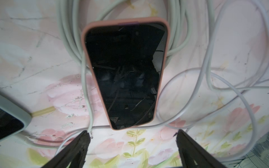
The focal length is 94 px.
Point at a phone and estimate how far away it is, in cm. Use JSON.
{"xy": [125, 72], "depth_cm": 9.5}
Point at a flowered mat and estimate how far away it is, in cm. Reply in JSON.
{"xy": [145, 145], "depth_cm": 21.6}
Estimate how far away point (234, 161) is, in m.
0.434
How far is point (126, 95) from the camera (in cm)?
11.4
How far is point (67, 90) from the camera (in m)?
0.122
